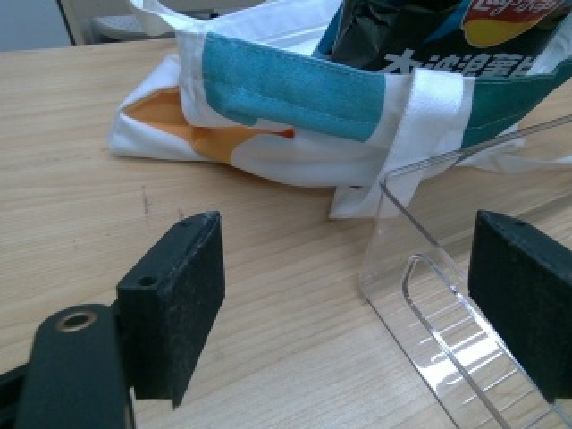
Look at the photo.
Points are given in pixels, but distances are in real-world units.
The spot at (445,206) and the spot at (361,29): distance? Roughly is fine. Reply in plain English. The straight-line distance between the spot at (445,206) and the spot at (361,29) is 13 cm.
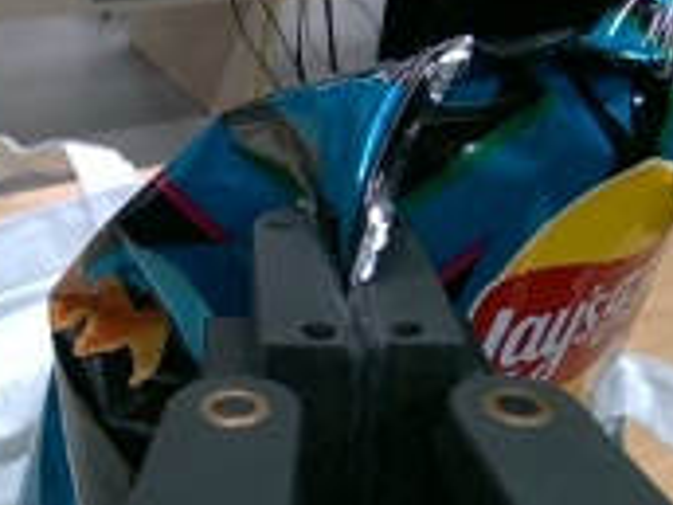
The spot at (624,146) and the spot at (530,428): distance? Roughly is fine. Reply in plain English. The straight-line distance between the spot at (624,146) and the spot at (530,428) is 7 cm.
